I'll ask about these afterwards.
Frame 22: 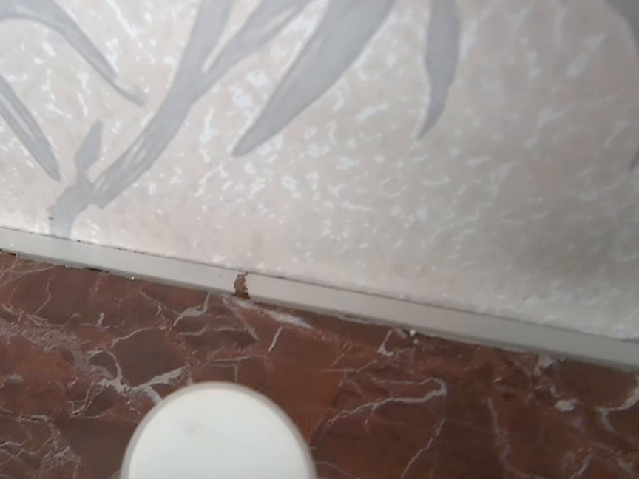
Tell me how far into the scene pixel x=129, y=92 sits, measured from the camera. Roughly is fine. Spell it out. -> thirty centimetres
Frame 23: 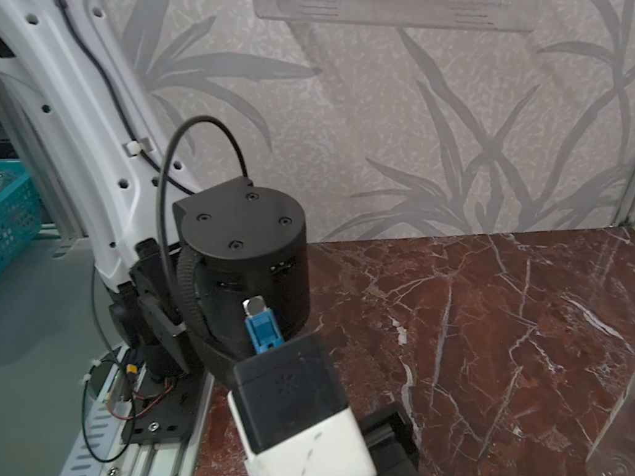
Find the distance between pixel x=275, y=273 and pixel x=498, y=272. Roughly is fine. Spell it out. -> fifty-two centimetres
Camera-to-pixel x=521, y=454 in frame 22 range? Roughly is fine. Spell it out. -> thirty-six centimetres
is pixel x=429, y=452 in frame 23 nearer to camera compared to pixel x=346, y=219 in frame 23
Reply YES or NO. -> YES
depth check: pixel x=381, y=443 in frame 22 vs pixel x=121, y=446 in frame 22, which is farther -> pixel x=381, y=443 in frame 22
